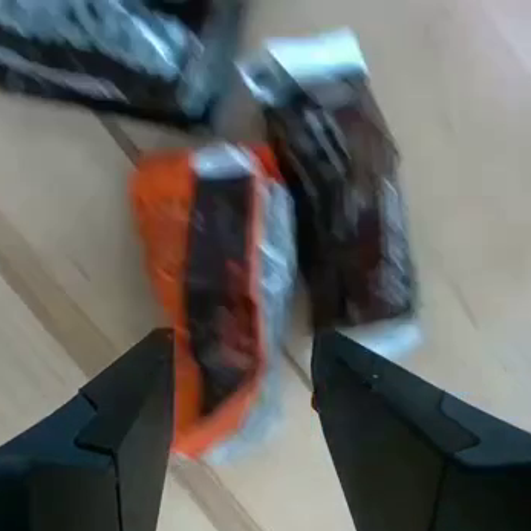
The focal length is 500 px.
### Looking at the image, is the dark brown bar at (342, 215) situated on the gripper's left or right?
right

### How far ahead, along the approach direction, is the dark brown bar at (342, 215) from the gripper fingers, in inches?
0.5

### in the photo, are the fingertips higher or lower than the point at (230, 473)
higher

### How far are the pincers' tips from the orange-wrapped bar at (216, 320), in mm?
13

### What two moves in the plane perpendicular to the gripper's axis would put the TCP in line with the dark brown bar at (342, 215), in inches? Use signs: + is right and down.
(0.7, -1.1)

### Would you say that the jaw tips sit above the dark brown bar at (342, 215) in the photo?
no

